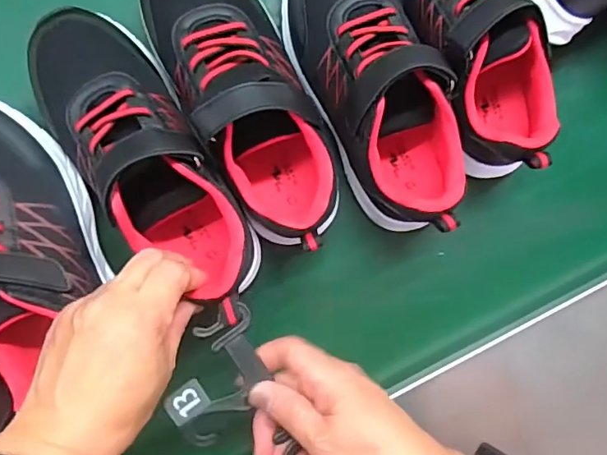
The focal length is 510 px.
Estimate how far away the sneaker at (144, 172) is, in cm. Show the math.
Edges: (54, 11), (223, 301)
Physical size across the line of sight ~ 21.3 cm
Size in the image = sqrt((223 - 54)**2 + (301 - 11)**2) = 336 px
Distance from the camera = focal length * physical size / size in the image = 510 * 21.3 / 336 = 32.3 cm
